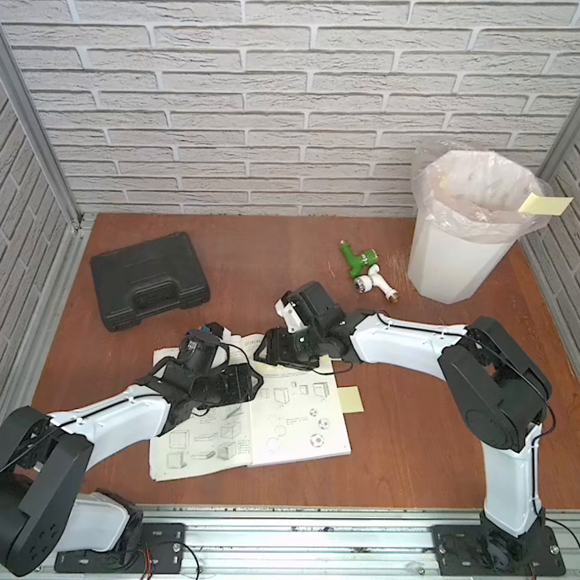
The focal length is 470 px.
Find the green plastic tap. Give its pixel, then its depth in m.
(358, 265), 1.113 m
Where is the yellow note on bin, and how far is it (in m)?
(536, 205), 0.883 m
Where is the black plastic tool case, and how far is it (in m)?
(133, 283), 1.023 m
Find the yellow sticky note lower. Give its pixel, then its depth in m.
(350, 397), 0.909 m
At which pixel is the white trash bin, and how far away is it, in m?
(462, 227), 0.845 m
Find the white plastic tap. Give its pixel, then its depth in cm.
(363, 283), 105.2 cm
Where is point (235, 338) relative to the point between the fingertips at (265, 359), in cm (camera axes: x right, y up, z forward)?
-6.4, 3.6, 4.1
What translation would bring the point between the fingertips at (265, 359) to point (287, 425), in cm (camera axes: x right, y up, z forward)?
4.2, -10.9, -6.3
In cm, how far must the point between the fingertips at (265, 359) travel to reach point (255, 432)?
14.0
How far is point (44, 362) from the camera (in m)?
0.970
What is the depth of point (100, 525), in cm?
59.3
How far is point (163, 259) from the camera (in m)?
1.072
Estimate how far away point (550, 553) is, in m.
0.750
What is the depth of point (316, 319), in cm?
76.7
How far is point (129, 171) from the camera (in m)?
1.161
